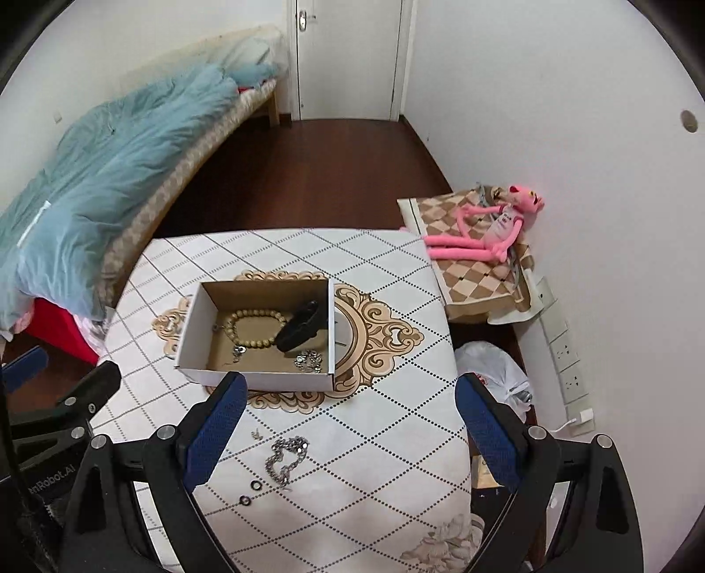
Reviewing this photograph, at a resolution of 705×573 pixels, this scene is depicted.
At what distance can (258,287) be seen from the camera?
0.332 m

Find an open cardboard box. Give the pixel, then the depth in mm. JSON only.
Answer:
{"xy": [260, 380], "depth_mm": 275}

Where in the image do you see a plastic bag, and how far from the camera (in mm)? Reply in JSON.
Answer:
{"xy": [494, 366], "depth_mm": 659}

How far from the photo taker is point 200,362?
0.309 meters

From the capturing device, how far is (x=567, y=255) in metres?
0.527

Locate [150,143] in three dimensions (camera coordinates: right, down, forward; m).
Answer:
(-0.594, -0.463, 0.539)

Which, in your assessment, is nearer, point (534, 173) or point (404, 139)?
point (534, 173)

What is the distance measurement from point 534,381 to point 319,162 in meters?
1.555

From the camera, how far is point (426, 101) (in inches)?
54.60

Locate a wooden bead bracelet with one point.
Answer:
(258, 329)

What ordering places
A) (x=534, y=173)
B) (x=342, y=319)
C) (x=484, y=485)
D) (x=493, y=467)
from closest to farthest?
1. (x=493, y=467)
2. (x=342, y=319)
3. (x=484, y=485)
4. (x=534, y=173)

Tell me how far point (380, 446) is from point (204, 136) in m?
1.127

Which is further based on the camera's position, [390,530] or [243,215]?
[243,215]

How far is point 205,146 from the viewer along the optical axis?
81.0 centimetres

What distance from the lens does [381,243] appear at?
46.5 cm

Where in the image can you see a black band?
(300, 329)

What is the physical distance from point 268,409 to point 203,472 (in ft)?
0.844

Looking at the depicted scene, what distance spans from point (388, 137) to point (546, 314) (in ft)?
5.741

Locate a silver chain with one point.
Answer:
[284,459]

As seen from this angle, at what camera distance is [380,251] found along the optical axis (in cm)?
45.6

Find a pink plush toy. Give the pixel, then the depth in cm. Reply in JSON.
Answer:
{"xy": [503, 228], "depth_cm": 68.1}

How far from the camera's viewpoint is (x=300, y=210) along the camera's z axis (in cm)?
122.1

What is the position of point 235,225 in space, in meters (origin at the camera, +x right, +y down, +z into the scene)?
(-0.529, -0.340, 1.146)
